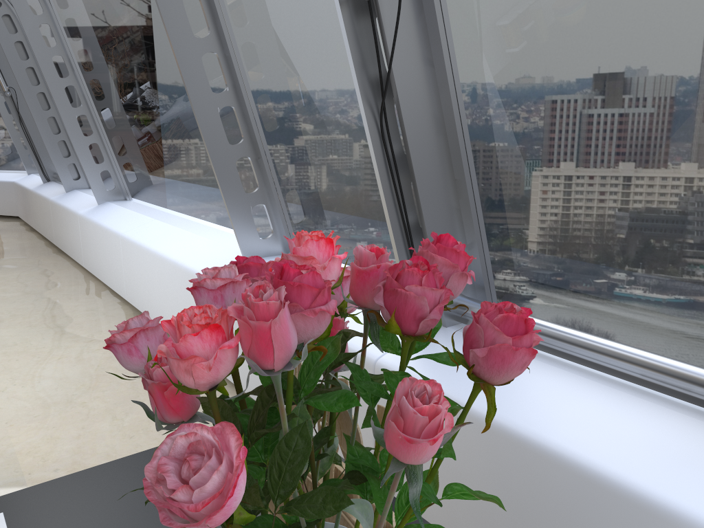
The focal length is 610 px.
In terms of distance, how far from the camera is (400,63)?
207 cm

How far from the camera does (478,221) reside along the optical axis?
2.35 meters

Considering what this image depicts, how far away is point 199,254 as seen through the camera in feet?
13.5

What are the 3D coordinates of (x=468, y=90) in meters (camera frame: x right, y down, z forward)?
(0.40, -0.60, 2.12)

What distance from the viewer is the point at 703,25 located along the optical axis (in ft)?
4.75

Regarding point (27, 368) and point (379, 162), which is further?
point (27, 368)

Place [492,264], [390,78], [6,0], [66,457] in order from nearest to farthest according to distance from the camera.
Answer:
[390,78]
[492,264]
[66,457]
[6,0]

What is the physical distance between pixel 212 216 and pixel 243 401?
427cm

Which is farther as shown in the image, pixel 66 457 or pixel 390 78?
pixel 66 457

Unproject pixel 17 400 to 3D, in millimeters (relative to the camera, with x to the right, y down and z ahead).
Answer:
(-1919, 783, 3498)

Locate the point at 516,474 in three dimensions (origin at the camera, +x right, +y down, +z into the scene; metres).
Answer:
(0.50, 0.64, 1.84)

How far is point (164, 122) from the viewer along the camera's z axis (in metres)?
4.68

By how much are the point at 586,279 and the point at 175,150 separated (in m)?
3.59

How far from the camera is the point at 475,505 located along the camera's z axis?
6.60 ft

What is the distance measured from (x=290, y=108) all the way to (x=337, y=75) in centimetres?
51

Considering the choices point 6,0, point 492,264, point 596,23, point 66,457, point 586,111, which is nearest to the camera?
point 596,23

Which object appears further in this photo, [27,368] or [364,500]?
[27,368]

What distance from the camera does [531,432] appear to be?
1804mm

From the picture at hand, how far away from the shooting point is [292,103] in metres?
3.08

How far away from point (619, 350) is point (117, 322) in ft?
13.2

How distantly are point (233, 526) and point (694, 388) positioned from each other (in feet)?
5.60

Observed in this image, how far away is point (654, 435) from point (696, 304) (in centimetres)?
41

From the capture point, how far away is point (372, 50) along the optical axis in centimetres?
209
